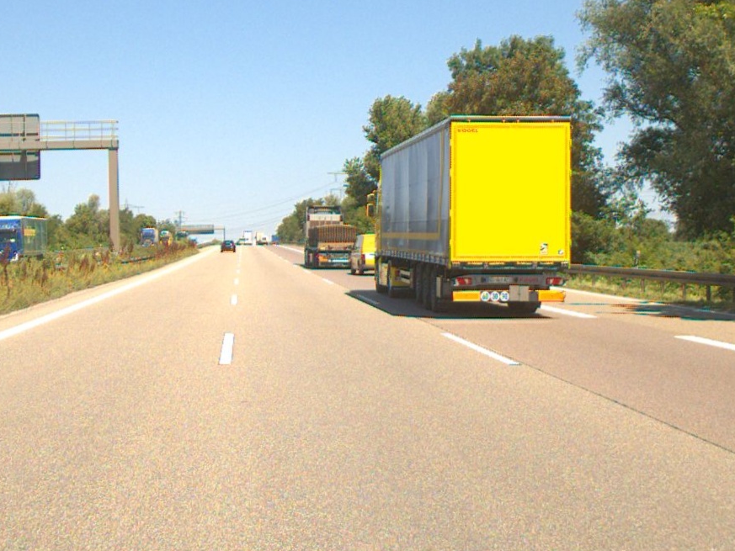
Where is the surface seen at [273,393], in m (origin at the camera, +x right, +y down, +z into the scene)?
(-0.99, 1.17, 14.22)

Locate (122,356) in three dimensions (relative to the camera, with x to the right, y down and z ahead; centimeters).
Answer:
(-343, 108, 1895)

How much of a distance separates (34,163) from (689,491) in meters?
70.0

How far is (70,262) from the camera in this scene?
46.5 meters

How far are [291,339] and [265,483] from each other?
1317 centimetres

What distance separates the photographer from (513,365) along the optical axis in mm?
17579

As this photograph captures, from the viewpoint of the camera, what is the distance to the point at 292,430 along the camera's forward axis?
11306 millimetres

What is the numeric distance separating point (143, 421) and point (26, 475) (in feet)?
9.28

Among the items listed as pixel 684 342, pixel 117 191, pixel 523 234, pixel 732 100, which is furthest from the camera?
pixel 117 191

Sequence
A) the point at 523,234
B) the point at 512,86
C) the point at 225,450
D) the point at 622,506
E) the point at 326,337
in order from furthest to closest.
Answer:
the point at 512,86 > the point at 523,234 > the point at 326,337 > the point at 225,450 > the point at 622,506

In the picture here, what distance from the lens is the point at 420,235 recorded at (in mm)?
33712

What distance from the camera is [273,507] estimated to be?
7986 mm

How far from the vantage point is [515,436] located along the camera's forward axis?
36.3ft

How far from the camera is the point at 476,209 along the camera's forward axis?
2739 centimetres

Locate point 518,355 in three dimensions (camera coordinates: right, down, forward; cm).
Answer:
(209, 106, 1913)

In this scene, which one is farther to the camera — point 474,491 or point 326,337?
point 326,337

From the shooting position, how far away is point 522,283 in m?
27.8

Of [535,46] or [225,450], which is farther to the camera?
[535,46]

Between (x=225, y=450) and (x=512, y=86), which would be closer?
(x=225, y=450)

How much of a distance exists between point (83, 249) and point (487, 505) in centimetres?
4521

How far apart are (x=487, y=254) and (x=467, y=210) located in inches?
36.3

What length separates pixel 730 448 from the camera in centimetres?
1048

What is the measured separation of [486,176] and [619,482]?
18.7m
